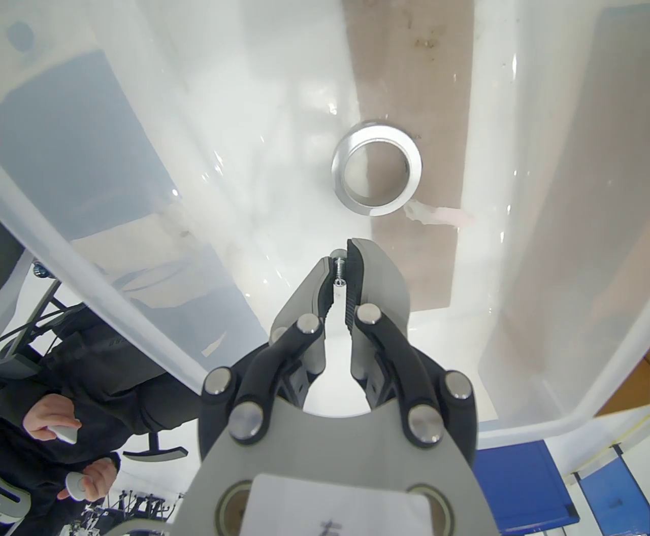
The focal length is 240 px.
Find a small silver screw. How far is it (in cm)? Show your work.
Location: (339, 256)
Edge pixels: (338, 249), (338, 287)
Size in pixels = 287 - 249 = 38 px
Actual size ≈ 2.0 cm
Distance from the camera = focal length · actual size / size in pixels = 240 · 2.0 / 38 = 12.6 cm
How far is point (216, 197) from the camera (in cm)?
15.3
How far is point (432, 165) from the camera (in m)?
0.146
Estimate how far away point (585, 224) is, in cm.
13.6
